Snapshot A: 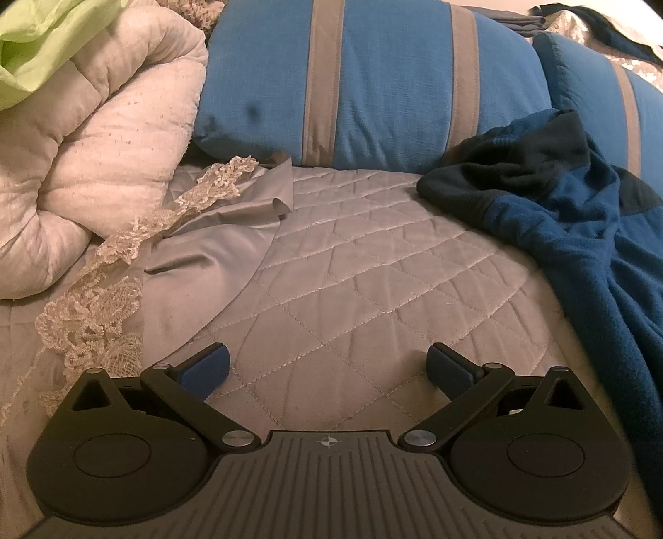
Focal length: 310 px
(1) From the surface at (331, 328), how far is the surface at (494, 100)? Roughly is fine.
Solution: around 0.43m
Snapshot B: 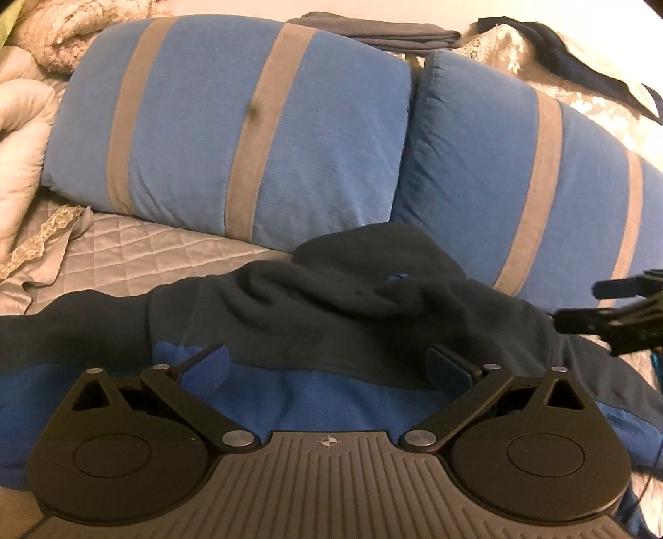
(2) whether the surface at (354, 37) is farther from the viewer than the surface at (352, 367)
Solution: yes
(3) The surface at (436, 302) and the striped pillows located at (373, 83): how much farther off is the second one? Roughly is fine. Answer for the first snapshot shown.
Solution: around 0.18m
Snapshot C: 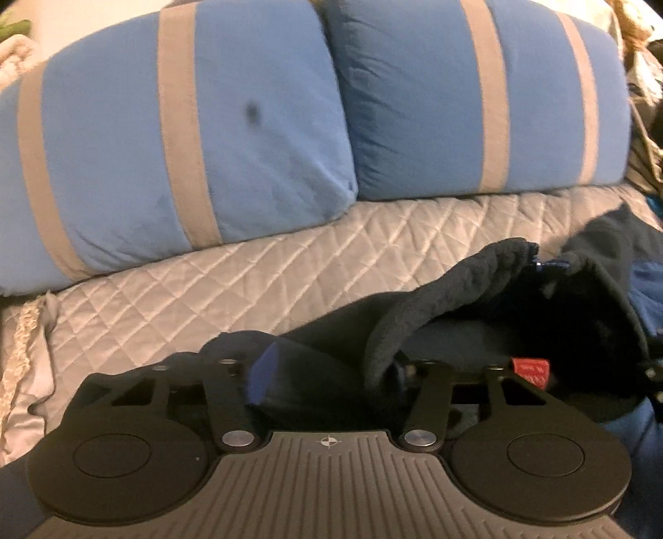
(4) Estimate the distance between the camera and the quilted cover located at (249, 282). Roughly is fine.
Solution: around 0.32m
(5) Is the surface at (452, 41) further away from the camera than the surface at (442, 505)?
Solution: yes
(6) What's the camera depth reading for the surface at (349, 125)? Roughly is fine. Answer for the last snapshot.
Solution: around 0.33m
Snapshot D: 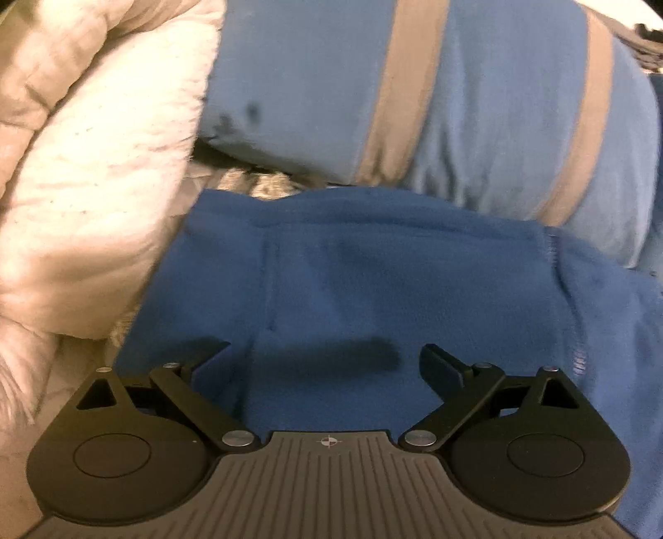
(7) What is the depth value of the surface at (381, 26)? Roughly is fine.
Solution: around 0.19m
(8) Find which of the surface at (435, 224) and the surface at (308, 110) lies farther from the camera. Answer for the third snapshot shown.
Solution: the surface at (435, 224)
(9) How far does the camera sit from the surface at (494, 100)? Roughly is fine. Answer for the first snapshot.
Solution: around 0.35m
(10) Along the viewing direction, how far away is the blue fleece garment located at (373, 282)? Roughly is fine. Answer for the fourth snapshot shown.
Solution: around 0.18m
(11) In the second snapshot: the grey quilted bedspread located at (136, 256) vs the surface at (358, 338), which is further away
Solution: the grey quilted bedspread located at (136, 256)
